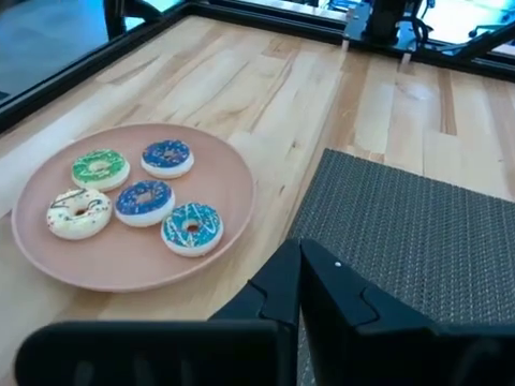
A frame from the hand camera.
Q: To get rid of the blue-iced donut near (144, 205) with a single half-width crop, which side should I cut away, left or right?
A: Left.
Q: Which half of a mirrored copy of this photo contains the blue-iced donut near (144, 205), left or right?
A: Right.
